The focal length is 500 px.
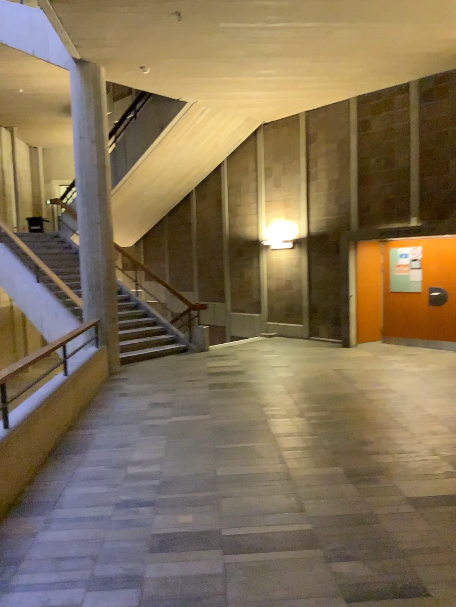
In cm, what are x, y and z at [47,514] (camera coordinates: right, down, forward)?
(-124, 151, 349)

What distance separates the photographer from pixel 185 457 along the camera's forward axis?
173 inches

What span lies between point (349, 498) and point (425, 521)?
1.75 feet

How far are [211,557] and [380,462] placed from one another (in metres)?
1.80

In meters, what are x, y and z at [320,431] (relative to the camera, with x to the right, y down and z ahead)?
(0.89, 1.28, 4.76)

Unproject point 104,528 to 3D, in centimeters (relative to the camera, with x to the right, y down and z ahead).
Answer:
(-80, 152, 329)

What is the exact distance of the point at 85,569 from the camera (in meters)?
2.89

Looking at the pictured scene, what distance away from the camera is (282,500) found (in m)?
3.60

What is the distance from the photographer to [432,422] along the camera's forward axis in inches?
185

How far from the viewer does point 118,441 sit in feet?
15.8

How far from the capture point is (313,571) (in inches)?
111

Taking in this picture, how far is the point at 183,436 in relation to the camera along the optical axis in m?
4.89

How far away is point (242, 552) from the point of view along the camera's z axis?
2.99 meters

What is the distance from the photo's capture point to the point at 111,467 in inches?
167
